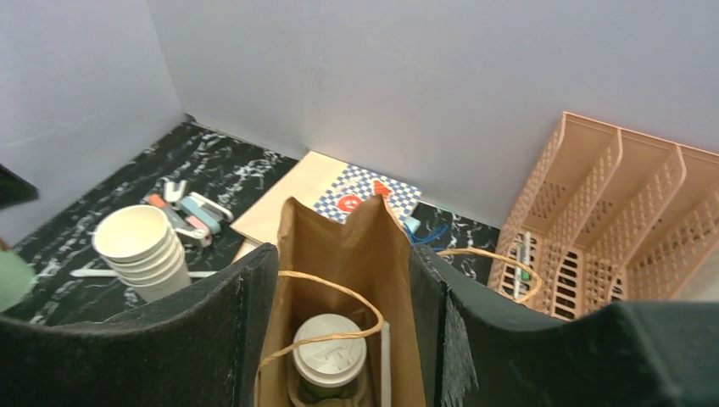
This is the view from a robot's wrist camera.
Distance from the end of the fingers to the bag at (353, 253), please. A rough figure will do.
about 24 centimeters
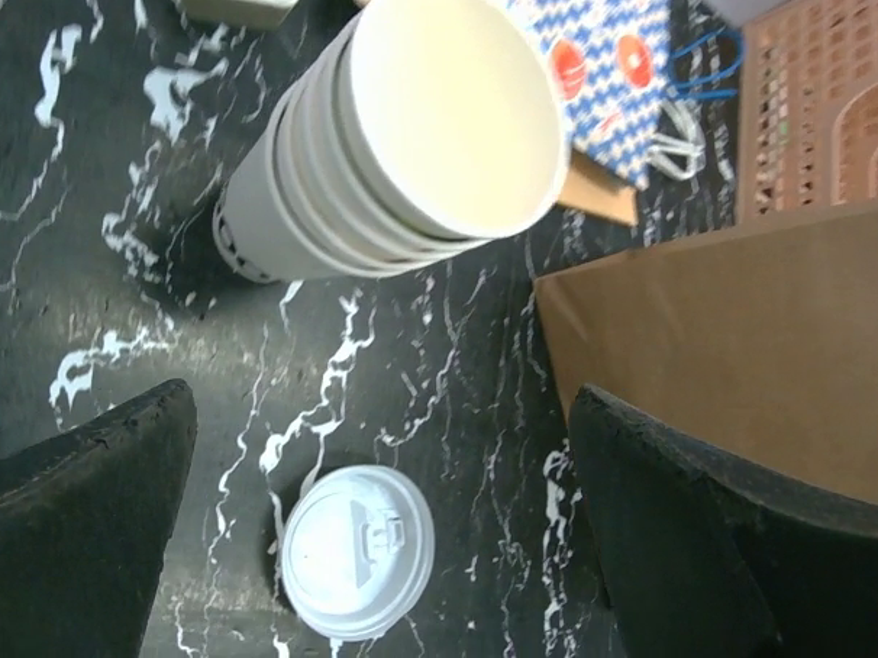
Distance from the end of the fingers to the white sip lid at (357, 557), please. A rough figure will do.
about 23 centimeters
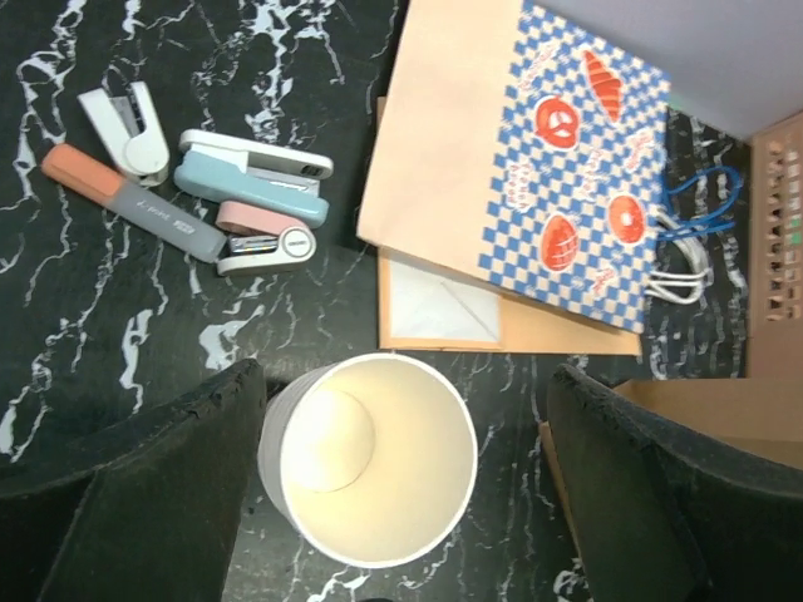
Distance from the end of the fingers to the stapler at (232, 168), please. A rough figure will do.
about 27 centimeters
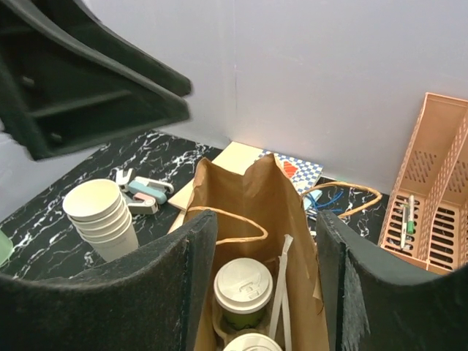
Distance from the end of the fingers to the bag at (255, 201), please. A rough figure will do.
about 28 centimeters
